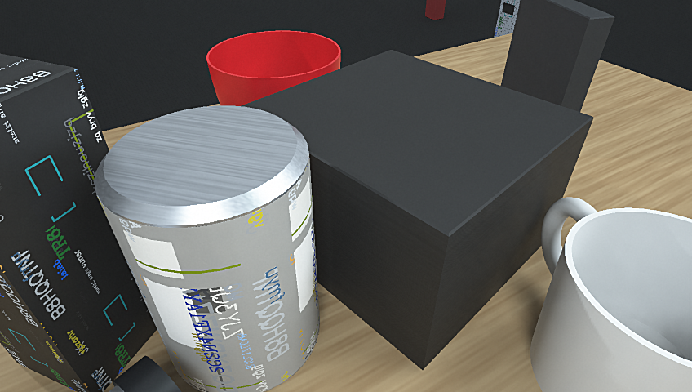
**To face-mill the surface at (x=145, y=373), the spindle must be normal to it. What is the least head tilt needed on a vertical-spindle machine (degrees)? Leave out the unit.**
3

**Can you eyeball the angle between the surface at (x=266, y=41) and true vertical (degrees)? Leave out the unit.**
2

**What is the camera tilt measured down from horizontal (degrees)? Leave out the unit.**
38

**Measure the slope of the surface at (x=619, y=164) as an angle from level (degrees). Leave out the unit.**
0

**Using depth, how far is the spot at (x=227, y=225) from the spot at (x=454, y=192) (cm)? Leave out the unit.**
9

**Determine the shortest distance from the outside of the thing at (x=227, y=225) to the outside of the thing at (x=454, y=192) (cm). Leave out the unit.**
1

